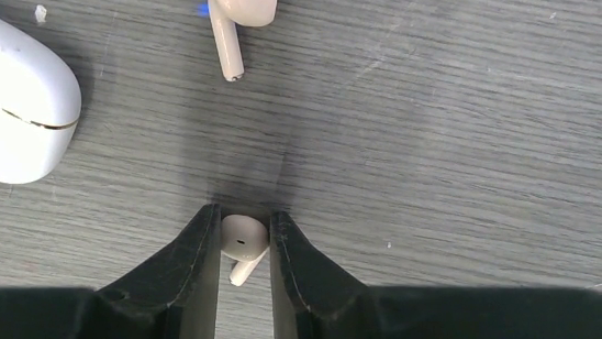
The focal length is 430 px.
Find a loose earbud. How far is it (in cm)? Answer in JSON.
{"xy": [242, 1], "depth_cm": 10.5}
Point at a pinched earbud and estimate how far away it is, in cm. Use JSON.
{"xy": [242, 236], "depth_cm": 14.7}
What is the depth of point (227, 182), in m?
0.144
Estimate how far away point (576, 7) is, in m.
0.111
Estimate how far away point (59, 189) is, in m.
0.151
